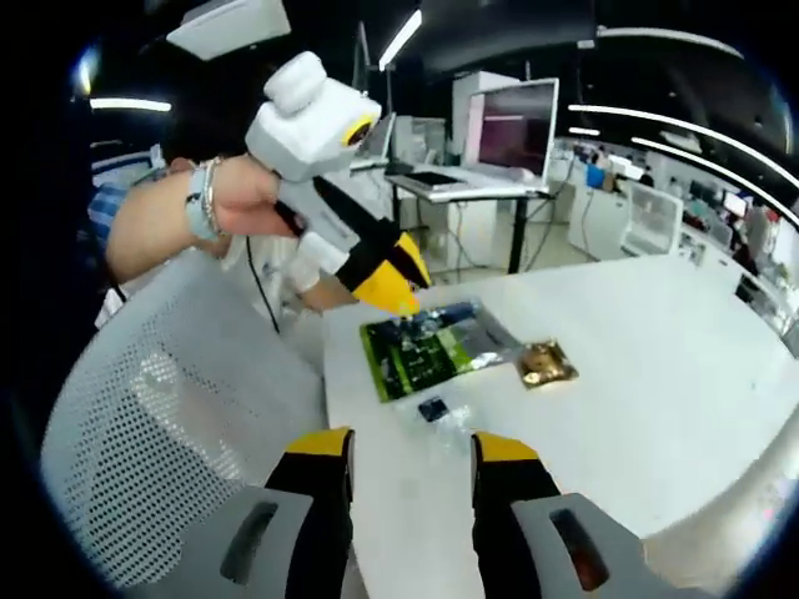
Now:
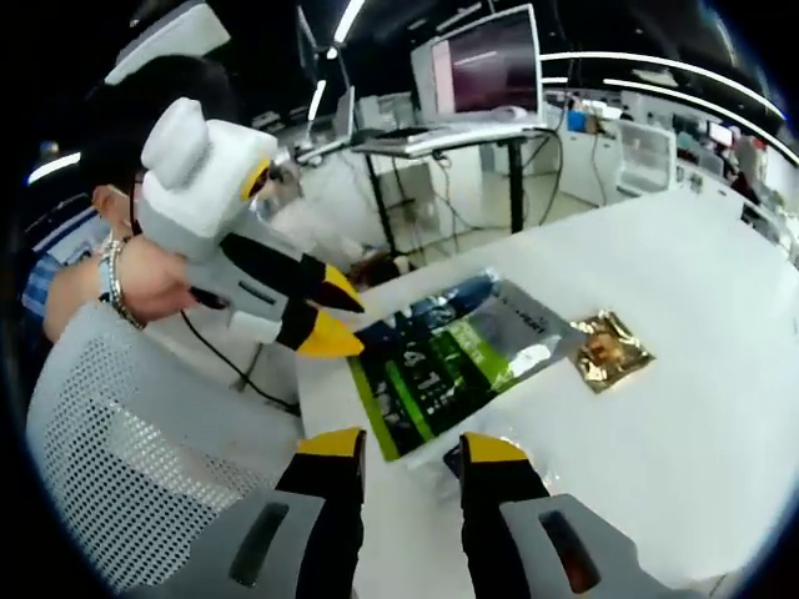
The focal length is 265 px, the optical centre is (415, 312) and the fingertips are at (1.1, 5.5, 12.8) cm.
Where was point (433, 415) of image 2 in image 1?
[416, 381]
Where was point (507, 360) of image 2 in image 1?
[471, 357]
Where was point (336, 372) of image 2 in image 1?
[351, 343]
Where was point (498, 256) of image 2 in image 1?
[488, 289]
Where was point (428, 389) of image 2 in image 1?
[416, 366]
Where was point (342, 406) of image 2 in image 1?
[354, 366]
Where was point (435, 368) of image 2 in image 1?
[422, 355]
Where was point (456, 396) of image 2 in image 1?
[433, 373]
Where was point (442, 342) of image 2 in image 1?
[430, 340]
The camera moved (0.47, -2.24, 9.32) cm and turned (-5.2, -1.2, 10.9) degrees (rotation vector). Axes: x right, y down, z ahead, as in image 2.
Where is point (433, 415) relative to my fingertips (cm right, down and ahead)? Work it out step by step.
In image 1: (416, 381)
Lens distortion: small
Corrected for the turn = (416, 381) rotated by (5.2, 1.2, -10.9) degrees = (432, 354)
Parallax in y = 354 − 415 = -61 px
Pixels from centre = 354 − 312 = 42 px
Depth = (focal length × move down − pixels from centre × move ahead) / parallax = (265 × (-2.24) − 42 × 9.32) / (-61) = (-593.6 − 391.44) / (-61) = -985.04 / (-61) = 16.1 cm
Right of the camera ≈ 1.2 cm
Down from the camera ≈ 6.6 cm
Offset = (right, down, depth) − fingertips = (1.2, 6.6, 16.1) − (1.1, 5.5, 12.8) = (0.1, 1.1, 3.3) cm
Between the fingers? no
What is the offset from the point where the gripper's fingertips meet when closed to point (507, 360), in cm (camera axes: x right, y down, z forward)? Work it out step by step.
In image 1: (471, 357)
Lens distortion: small
Corrected for the turn = (471, 357) rotated by (5.2, 1.2, -10.9) degrees = (481, 321)
Parallax in y = 321 − 360 = -39 px
Pixels from centre = 321 − 312 = 9 px
Depth = (focal length × move down − pixels from centre × move ahead) / parallax = (265 × (-2.24) − 9 × 9.32) / (-39) = (-593.6 − 83.88) / (-39) = -677.48 / (-39) = 17.4 cm
Right of the camera ≈ 6.4 cm
Down from the camera ≈ 3.3 cm
Offset = (right, down, depth) − fingertips = (6.4, 3.3, 17.4) − (1.1, 5.5, 12.8) = (5.3, -2.2, 4.6) cm
Between the fingers? no
